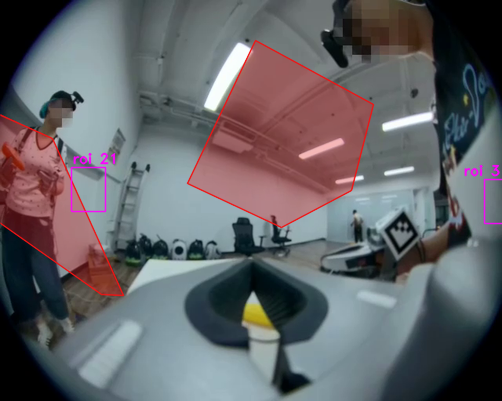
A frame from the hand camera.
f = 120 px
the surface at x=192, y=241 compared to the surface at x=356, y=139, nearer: surface at x=192, y=241
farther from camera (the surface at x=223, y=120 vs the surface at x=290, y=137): surface at x=290, y=137
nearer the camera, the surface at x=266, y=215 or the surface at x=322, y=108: surface at x=322, y=108
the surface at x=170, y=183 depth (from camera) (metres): 2.34
